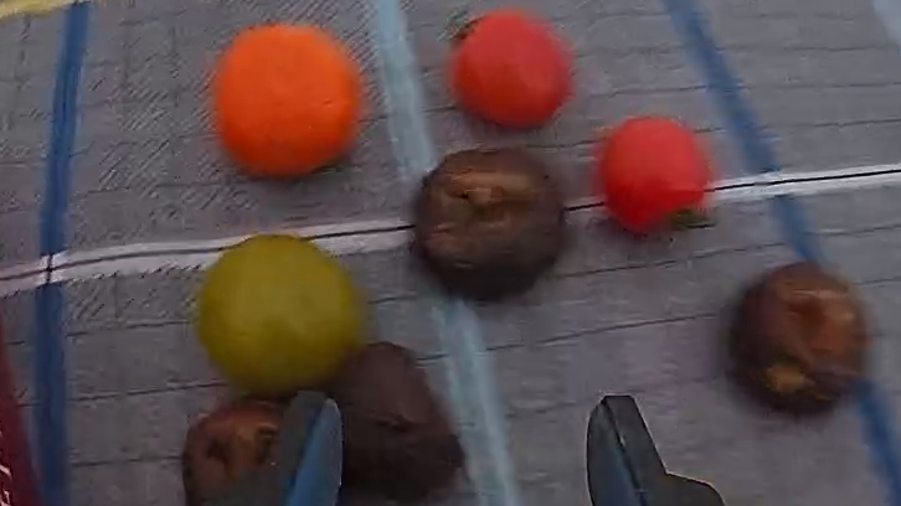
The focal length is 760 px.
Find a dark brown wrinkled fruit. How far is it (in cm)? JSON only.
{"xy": [488, 207], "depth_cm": 17.7}
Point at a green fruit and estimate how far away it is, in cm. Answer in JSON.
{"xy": [281, 319], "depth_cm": 15.2}
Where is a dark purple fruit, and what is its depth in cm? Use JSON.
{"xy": [397, 442], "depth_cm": 14.5}
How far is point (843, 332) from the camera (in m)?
0.168
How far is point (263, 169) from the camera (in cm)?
19.2
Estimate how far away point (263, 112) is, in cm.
18.3
